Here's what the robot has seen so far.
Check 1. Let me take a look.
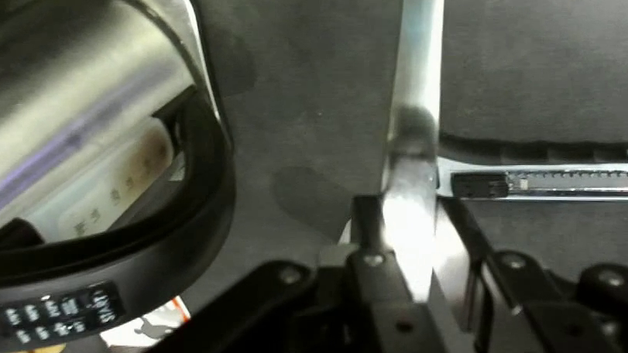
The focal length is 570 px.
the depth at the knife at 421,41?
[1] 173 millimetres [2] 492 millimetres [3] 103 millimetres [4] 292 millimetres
1
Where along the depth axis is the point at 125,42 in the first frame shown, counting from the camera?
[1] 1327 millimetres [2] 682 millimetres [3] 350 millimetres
3
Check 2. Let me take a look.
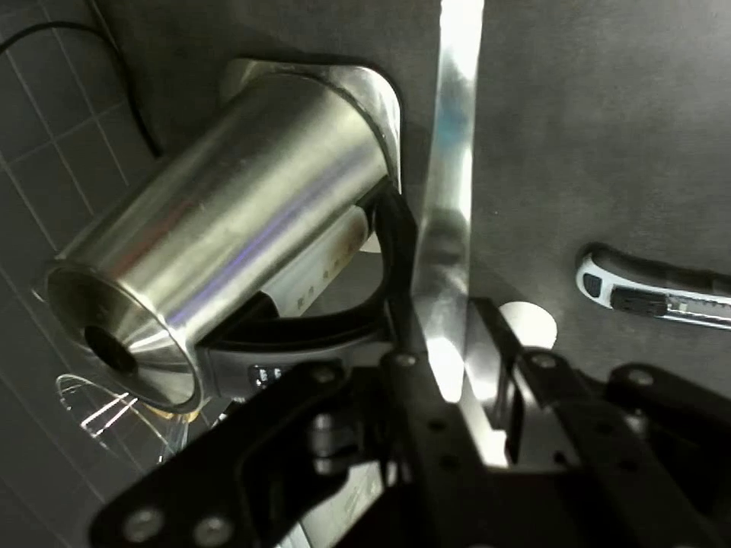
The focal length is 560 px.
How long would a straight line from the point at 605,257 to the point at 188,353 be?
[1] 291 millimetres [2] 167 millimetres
1
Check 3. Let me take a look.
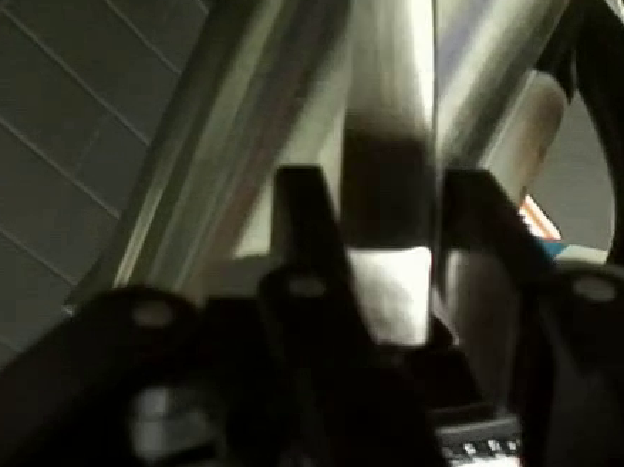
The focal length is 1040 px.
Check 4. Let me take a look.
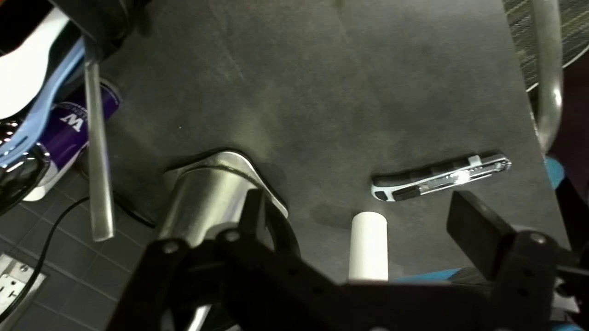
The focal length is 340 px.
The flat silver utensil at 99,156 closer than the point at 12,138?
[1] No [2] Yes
2
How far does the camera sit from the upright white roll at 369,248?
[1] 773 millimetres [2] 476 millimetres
2
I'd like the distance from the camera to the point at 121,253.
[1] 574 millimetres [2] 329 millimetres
1
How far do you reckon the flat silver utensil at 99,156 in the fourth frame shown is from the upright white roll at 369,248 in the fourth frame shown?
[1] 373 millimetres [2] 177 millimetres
1
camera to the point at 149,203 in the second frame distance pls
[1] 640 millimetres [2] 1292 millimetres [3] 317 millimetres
3
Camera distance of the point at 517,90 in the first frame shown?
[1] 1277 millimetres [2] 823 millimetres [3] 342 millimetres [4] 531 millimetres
3
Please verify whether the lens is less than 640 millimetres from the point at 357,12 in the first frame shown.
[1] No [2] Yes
2
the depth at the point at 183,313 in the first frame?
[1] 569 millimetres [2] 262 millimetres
1
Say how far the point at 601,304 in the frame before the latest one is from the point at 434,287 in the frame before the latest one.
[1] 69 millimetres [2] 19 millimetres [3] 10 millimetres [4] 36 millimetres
4
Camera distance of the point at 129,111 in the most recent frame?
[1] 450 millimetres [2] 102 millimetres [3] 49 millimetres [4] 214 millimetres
1
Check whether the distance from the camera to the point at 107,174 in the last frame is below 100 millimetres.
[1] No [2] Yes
1
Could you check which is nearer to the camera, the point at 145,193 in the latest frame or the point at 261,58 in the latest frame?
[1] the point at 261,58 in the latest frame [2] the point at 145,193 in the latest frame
1
